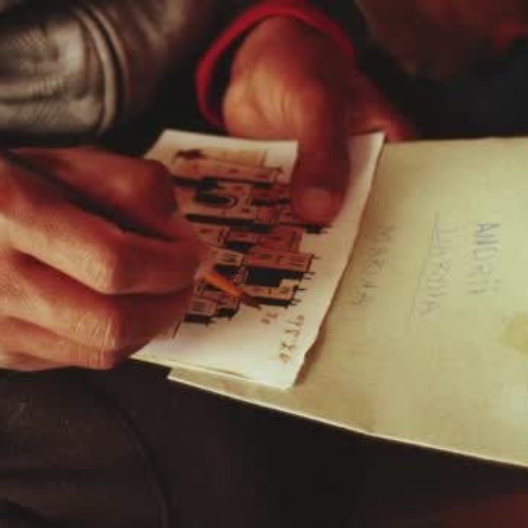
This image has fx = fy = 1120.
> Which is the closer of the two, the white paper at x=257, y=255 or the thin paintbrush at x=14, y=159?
thin paintbrush
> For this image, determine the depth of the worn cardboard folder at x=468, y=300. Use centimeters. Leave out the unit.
52.0
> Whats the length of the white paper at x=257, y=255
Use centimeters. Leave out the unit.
11.8
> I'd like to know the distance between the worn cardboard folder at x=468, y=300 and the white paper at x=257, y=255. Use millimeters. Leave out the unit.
108
